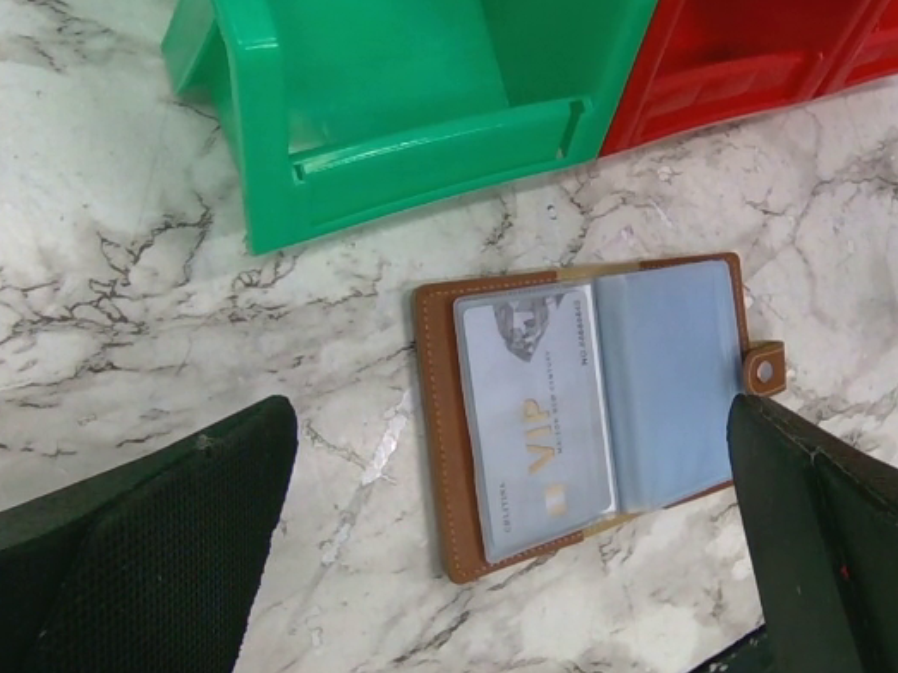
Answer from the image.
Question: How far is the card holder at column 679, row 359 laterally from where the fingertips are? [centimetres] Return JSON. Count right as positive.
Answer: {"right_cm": 6.1}

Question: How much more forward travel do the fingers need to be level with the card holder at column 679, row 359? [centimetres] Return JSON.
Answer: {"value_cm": 9.7}

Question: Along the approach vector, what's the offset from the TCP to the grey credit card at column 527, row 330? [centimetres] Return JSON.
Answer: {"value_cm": 8.9}

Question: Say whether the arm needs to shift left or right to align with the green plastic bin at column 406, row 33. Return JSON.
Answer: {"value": "left"}

